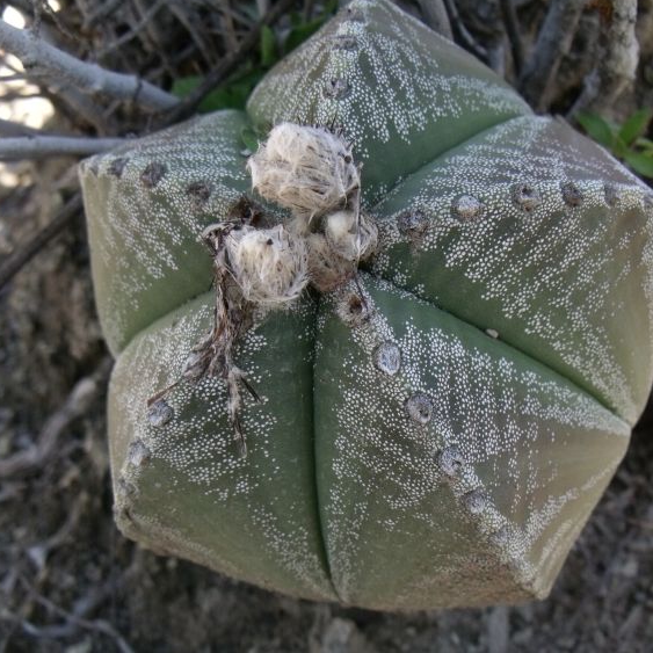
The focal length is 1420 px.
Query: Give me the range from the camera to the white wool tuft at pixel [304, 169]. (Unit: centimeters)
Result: About 24.8 centimeters.
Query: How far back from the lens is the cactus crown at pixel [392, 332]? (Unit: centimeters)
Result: About 27.1 centimeters.
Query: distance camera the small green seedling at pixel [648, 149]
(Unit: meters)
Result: About 0.364 meters.
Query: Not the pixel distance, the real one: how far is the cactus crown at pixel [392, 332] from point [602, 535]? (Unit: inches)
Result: About 5.9 inches.
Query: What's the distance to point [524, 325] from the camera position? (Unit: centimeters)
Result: About 28.8 centimeters.
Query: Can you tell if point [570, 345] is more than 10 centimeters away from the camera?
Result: Yes.
